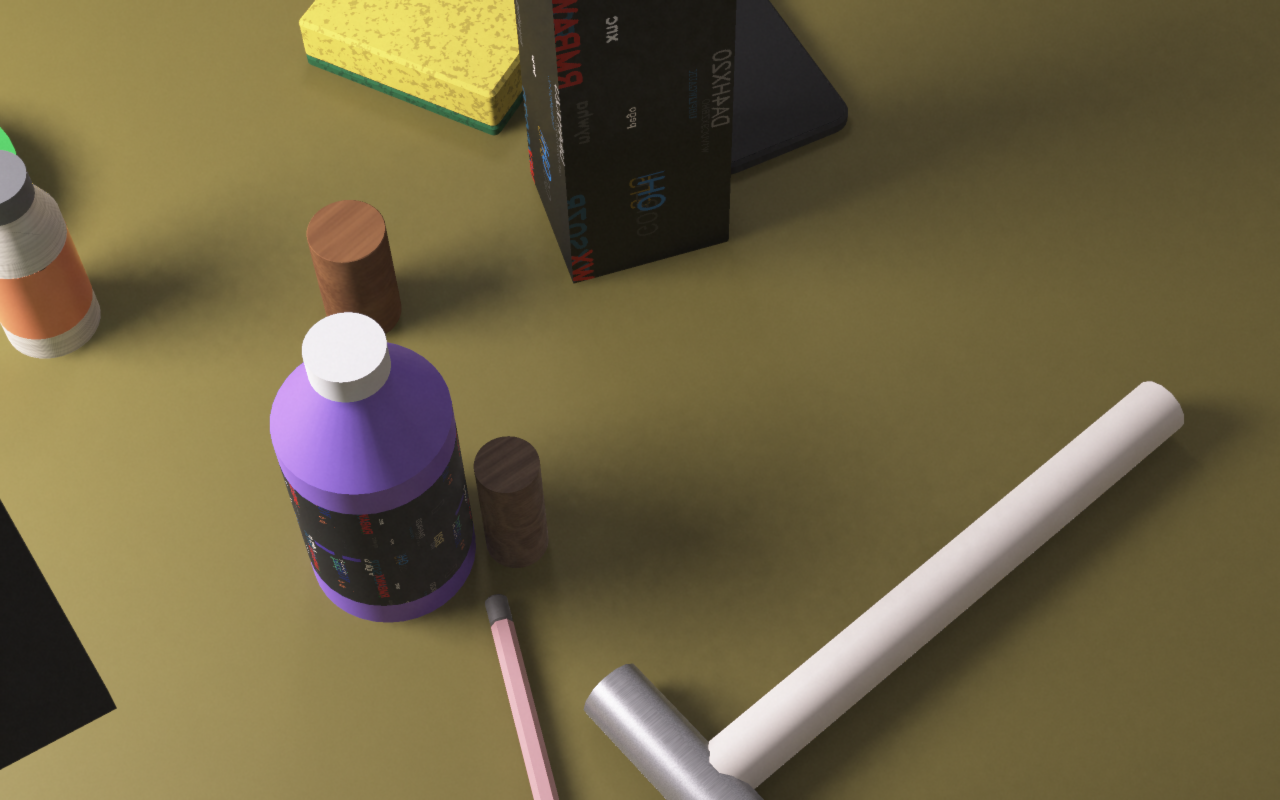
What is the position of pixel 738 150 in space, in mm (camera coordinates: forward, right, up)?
(940, 46, 116)

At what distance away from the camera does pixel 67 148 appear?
0.96m

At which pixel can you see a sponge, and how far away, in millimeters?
[424,53], 948 millimeters

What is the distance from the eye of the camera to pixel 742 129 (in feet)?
3.11

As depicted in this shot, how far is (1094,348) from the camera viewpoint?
88.6 centimetres

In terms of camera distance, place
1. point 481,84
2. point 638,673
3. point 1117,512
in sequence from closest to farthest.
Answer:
point 638,673 → point 1117,512 → point 481,84

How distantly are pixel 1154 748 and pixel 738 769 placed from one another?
0.543ft

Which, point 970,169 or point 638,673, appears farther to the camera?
point 970,169

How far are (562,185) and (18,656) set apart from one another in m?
0.35

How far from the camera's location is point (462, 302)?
90.6 centimetres

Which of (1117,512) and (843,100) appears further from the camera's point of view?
(843,100)

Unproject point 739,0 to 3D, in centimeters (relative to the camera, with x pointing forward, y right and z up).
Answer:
(99.2, 4.9, 19.7)

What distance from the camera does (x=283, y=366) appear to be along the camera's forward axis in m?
0.89

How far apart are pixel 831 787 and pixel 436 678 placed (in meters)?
0.16

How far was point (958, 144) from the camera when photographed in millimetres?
951

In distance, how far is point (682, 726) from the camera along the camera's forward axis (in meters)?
0.77

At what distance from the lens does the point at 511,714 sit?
0.80 meters

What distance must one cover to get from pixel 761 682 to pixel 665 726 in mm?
55
